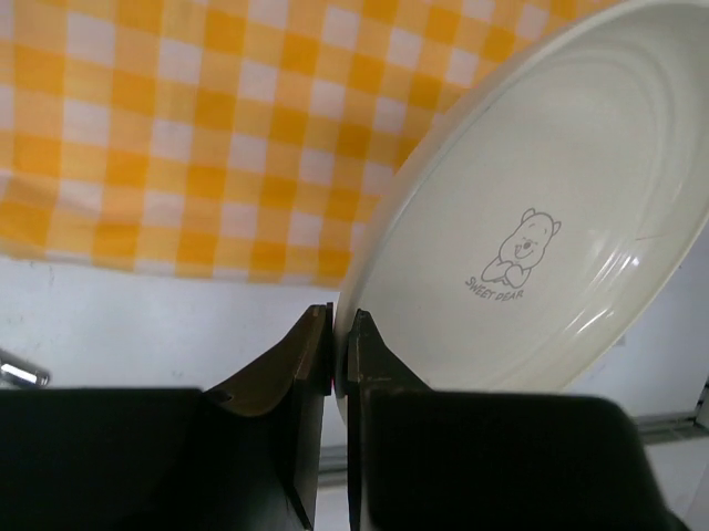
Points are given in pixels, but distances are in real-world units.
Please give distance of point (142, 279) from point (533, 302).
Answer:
0.268 meters
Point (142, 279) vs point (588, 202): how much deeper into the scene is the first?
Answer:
0.128 meters
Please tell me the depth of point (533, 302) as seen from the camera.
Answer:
0.215 meters
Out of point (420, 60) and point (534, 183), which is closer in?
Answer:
Point (534, 183)
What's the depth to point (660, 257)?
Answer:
0.219 meters
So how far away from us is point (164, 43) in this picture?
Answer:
0.279 meters
